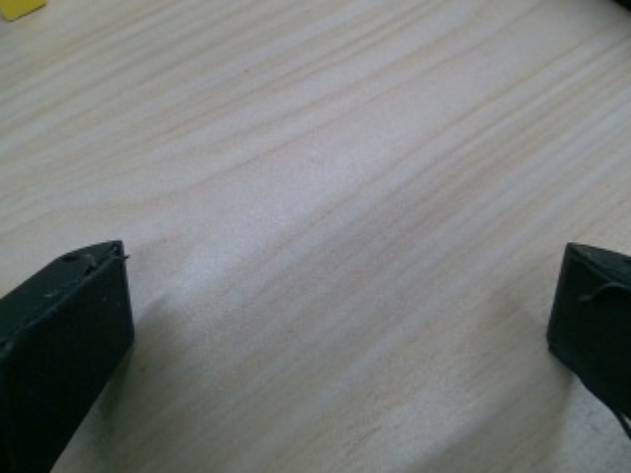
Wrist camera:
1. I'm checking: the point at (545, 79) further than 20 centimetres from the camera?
no
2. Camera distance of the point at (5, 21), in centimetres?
14.0
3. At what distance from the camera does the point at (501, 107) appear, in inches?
5.0
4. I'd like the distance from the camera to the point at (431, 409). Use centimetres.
9.0
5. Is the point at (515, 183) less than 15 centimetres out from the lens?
yes
